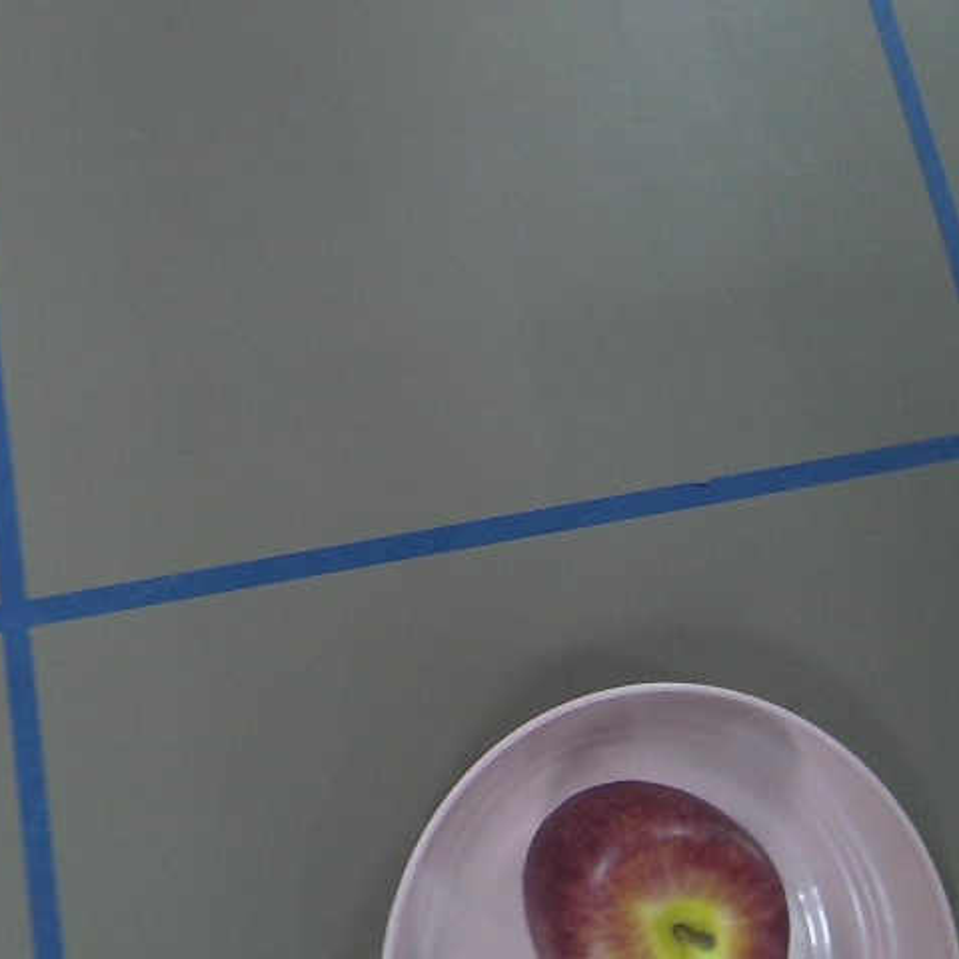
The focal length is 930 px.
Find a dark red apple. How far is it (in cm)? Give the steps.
Position in the image: (640, 870)
Endpoints: (524, 870), (774, 870)
Size in pixels = 774 - 524 = 250 px
Actual size ≈ 7.4 cm
Distance = focal length * actual size / size in pixels = 930 * 7.4 / 250 = 27.5 cm
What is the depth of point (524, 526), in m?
0.358
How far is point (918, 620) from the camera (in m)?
0.361
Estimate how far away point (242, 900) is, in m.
0.328
